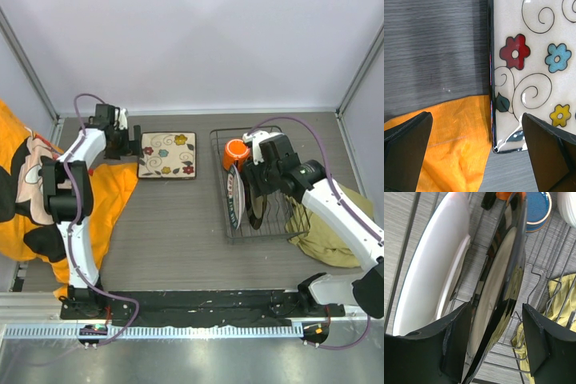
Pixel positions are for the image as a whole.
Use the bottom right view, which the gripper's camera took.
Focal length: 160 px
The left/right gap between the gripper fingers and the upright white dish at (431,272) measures 49 millimeters to the left.
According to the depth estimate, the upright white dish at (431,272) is 119 millimeters from the camera.
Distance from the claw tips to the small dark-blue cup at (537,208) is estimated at 140 millimeters.
